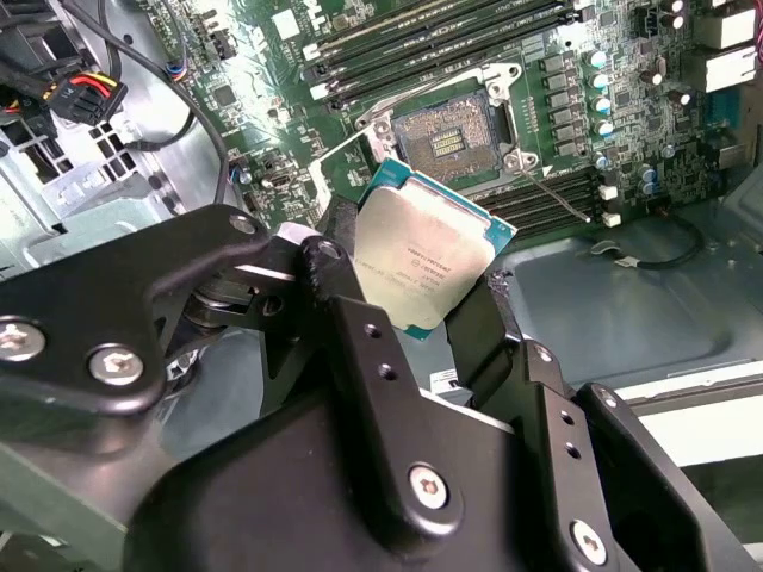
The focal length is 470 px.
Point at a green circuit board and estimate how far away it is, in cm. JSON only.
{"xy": [284, 104], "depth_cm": 29.0}
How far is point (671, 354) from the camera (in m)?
0.226
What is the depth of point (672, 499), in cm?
8.7
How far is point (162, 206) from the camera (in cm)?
25.5
